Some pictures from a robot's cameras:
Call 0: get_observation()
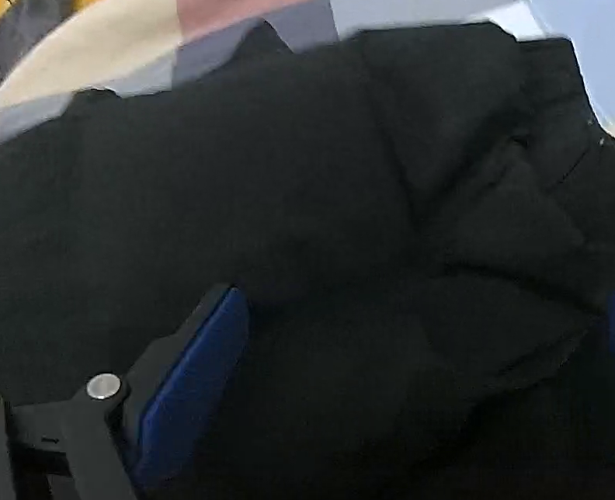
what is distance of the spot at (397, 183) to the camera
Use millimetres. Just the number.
148
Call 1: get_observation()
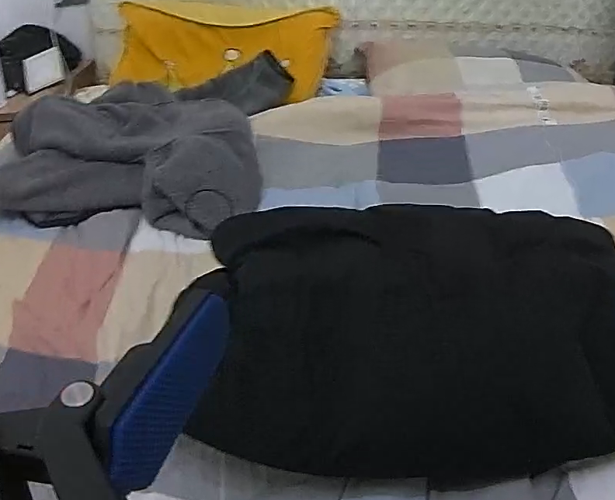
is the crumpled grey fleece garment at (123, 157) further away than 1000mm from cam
no
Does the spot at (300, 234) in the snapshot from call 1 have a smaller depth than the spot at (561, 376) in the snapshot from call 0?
no
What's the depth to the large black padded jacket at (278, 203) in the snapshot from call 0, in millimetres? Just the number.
143
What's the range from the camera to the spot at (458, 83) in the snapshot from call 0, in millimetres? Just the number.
146
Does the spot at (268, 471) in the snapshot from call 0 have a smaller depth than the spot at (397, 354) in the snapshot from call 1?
yes
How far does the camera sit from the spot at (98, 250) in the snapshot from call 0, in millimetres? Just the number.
143
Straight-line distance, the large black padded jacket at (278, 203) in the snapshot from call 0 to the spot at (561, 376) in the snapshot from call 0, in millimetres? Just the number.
102
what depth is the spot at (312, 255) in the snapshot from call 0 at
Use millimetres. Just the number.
142
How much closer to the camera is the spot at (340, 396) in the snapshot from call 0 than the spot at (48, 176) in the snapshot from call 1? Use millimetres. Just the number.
667
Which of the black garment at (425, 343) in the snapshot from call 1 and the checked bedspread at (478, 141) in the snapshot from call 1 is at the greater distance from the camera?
checked bedspread
